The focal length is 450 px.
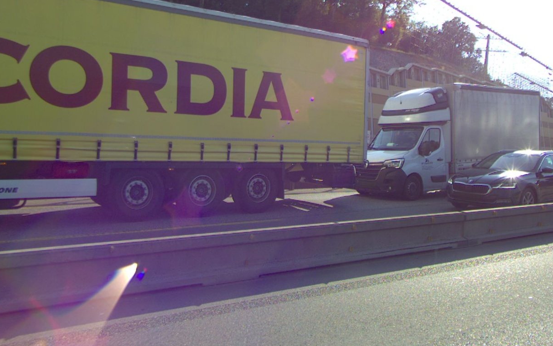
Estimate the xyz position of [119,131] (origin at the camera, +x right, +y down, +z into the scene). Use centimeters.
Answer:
(-282, -72, 793)

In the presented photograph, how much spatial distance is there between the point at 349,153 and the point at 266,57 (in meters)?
3.13

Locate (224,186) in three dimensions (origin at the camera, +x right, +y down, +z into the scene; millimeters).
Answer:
(-1373, 318, 11739)

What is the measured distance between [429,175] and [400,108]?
2048 millimetres

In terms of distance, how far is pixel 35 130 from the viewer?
7.19 meters

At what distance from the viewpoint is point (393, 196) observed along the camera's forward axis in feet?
41.7

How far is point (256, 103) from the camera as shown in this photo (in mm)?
9457

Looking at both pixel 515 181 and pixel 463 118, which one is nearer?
pixel 515 181

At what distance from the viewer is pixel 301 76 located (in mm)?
10063

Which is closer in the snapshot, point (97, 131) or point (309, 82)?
point (97, 131)

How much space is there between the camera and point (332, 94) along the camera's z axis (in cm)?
1059

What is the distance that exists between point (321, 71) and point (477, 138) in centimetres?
659

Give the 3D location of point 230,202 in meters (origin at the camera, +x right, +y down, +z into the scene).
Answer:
(-1.05, 0.65, 10.36)

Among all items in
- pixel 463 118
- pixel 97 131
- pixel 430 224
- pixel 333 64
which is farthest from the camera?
pixel 463 118

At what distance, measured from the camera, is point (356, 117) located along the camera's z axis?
1104 cm

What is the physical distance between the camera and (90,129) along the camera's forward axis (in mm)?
7676

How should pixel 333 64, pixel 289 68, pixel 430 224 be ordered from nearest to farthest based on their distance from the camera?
pixel 430 224 → pixel 289 68 → pixel 333 64

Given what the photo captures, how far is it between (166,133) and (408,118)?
302 inches

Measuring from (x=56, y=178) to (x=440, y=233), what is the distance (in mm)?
7772

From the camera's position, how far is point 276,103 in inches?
383

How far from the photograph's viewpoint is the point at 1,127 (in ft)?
22.7

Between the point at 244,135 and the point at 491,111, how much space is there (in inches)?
365

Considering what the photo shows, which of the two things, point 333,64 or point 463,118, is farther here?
point 463,118
